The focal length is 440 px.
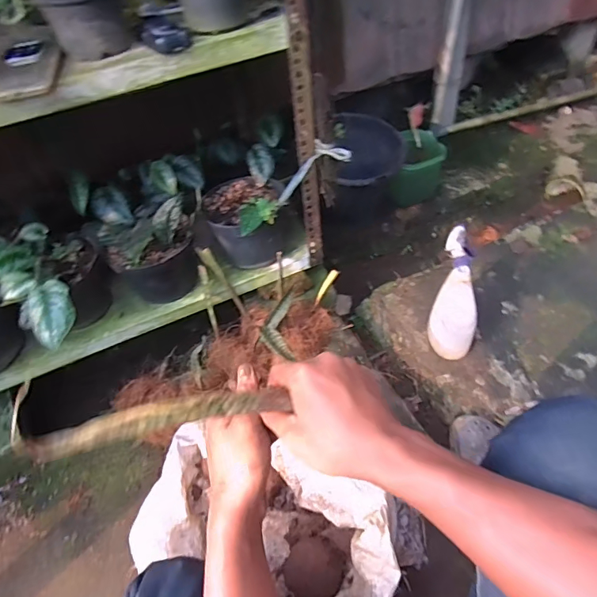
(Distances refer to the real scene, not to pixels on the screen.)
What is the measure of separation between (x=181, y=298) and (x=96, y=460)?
35.2cm

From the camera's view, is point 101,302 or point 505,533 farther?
point 101,302

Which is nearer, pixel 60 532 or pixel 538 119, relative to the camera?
pixel 60 532

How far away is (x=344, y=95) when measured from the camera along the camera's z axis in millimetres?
1271

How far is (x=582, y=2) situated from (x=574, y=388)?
1.29 meters

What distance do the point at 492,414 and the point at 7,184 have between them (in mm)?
1058

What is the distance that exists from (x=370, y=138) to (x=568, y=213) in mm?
574

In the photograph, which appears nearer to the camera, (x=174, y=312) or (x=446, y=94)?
(x=174, y=312)

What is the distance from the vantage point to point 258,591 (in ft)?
1.18

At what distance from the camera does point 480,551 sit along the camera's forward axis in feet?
0.92

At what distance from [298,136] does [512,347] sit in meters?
0.63

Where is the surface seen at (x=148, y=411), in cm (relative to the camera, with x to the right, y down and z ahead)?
(-10.7, 8.0, 31.4)

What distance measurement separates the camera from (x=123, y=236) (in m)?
0.83

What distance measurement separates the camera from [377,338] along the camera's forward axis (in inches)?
43.37

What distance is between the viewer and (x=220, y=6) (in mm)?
621

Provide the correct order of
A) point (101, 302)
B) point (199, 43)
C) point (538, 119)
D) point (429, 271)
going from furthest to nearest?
1. point (538, 119)
2. point (429, 271)
3. point (101, 302)
4. point (199, 43)

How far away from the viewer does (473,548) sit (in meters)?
0.29

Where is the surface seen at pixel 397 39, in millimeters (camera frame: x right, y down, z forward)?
(272, -714, 1219)

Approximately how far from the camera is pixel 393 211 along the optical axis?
1239 mm

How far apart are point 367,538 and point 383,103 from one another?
1177mm

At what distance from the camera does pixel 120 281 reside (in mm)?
896

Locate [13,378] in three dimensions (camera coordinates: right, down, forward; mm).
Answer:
(-529, 149, 817)

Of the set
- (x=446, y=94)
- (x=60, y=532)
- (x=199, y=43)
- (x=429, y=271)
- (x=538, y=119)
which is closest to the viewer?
(x=199, y=43)
